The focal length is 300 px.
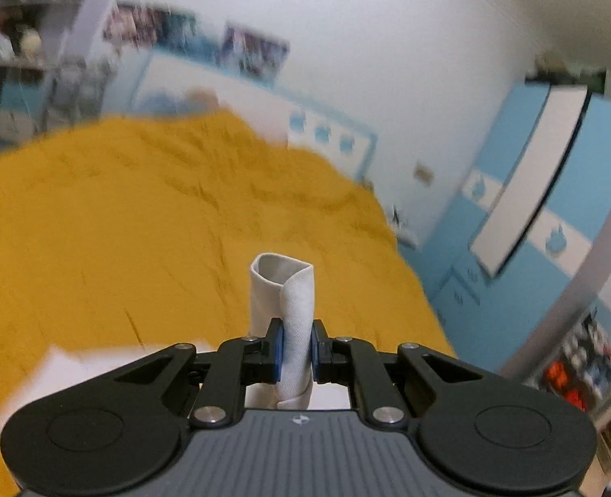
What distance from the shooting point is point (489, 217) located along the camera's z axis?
1.760m

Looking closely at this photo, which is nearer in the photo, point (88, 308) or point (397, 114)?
point (88, 308)

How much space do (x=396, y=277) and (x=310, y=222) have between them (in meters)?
0.377

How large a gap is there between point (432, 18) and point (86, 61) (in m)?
2.403

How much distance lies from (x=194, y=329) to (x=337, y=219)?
3.046ft

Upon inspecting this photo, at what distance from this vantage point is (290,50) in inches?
62.60

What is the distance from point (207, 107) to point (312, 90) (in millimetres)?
665

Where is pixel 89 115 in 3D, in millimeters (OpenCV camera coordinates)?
(-1324, -830, 1374)

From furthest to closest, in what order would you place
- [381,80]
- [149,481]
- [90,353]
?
1. [381,80]
2. [90,353]
3. [149,481]

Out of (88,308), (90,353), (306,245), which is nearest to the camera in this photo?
(90,353)

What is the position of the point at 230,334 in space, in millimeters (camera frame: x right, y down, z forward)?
(-125, 144, 481)

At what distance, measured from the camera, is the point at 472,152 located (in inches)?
78.49

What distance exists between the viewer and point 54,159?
25.08 inches

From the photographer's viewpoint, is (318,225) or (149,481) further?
(318,225)

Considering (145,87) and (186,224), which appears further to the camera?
(145,87)

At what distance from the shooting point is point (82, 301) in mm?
372

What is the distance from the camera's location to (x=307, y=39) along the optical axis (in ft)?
5.135

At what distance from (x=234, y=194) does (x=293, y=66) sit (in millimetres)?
1113

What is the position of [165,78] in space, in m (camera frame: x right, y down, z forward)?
(-0.865, -1.065, 1.525)

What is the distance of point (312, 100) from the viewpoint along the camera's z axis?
5.750ft

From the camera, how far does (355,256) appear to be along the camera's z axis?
3.384ft

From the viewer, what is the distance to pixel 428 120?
1873mm

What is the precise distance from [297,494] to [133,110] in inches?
83.88
